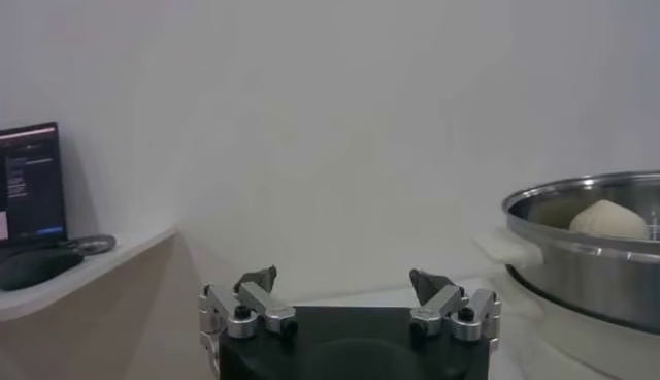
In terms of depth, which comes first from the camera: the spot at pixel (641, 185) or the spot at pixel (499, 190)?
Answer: the spot at pixel (641, 185)
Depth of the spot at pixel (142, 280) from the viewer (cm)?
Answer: about 77.9 centimeters
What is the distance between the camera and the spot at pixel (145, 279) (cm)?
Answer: about 77.8 centimeters
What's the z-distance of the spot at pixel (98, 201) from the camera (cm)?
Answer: about 76.0 centimeters
